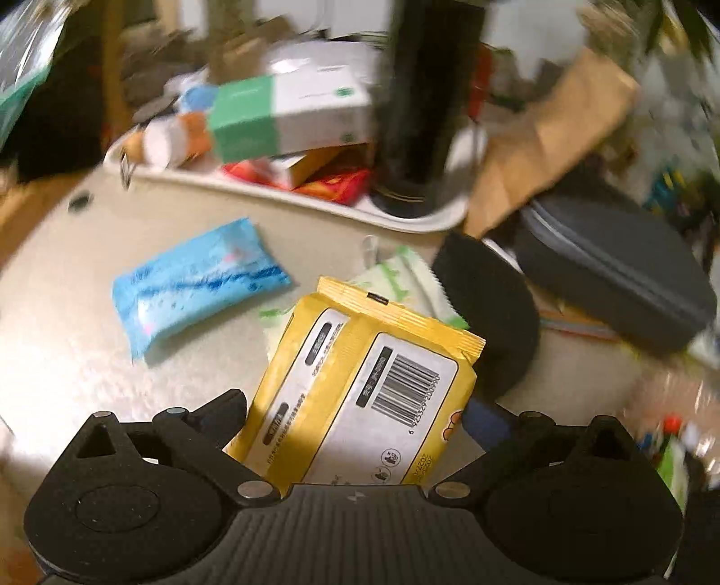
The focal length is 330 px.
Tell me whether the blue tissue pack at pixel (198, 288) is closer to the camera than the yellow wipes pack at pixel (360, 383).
No
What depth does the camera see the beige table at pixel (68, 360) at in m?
0.187 m
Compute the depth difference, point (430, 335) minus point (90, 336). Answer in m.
-0.071 m
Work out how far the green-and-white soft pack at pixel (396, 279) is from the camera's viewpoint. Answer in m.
0.192 m
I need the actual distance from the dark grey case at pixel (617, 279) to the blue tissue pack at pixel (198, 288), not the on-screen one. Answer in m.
0.284 m
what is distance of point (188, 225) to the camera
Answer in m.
0.262 m
